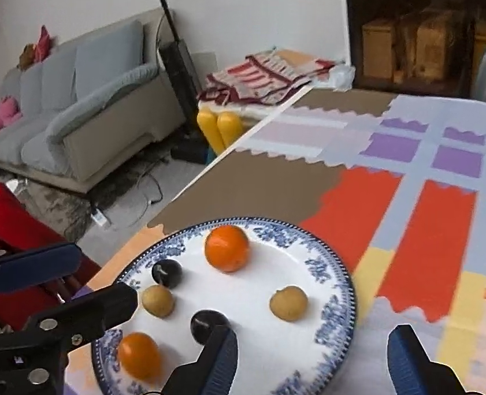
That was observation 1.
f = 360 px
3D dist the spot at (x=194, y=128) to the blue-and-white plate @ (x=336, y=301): 77 in.
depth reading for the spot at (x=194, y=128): 83 in.
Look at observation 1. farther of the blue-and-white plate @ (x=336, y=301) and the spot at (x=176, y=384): The blue-and-white plate @ (x=336, y=301).
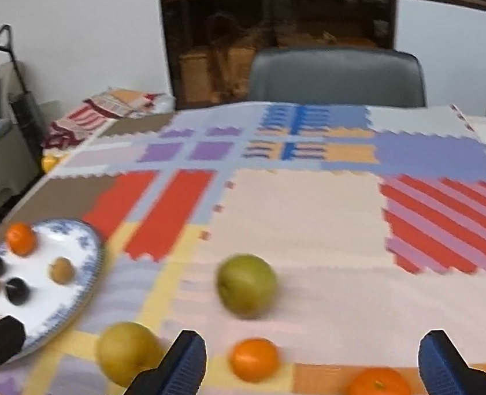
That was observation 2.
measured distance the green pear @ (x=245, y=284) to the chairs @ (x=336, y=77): 22 in.
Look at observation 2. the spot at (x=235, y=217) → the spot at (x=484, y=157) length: 15 in.
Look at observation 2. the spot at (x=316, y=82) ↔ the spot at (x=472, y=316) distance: 23 in.
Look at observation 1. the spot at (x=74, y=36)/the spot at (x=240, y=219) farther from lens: The spot at (x=74, y=36).
